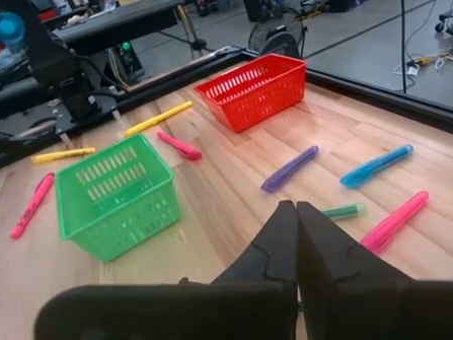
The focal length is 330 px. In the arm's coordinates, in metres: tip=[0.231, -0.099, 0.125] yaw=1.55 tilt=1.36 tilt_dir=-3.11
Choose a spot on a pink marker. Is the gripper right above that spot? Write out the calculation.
Pink marker: at (378, 238)
Going straight down, the gripper lands: below the image
Offset right in the image ≈ 0.049 m
Offset up in the image ≈ 0.104 m
Image right, in the arm's axes = (cos(yaw), sin(yaw)) = (cos(1.55), sin(1.55)) = (0.021, 1.000)
Image up, in the arm's axes = (-sin(yaw), cos(yaw)) = (-1.000, 0.021)
Move = offset right * image right + offset up * image up = 0.049 * (0.021, 1.000) + 0.104 * (-1.000, 0.021) = (-0.103, 0.051) m
Target = tip + move = (0.231, -0.099) + (-0.103, 0.051) = (0.128, -0.048) m
Length of the move = sqrt((-0.103)^2 + 0.051^2) = 0.115 m
Lined up (within 0.02 m)? 0.115 >= 0.02, so no
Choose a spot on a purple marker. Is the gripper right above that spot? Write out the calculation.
Purple marker: at (281, 177)
Going straight down, the gripper lands: below the image
Offset right in the image ≈ -0.025 m
Offset up in the image ≈ 0.213 m
Image right, in the arm's axes = (cos(yaw), sin(yaw)) = (cos(1.55), sin(1.55)) = (0.021, 1.000)
Image up, in the arm's axes = (-sin(yaw), cos(yaw)) = (-1.000, 0.021)
Move = offset right * image right + offset up * image up = -0.025 * (0.021, 1.000) + 0.213 * (-1.000, 0.021) = (-0.214, -0.021) m
Target = tip + move = (0.231, -0.099) + (-0.214, -0.021) = (0.017, -0.120) m
Length of the move = sqrt((-0.214)^2 + (-0.021)^2) = 0.215 m
Lined up (within 0.02 m)? 0.215 >= 0.02, so no
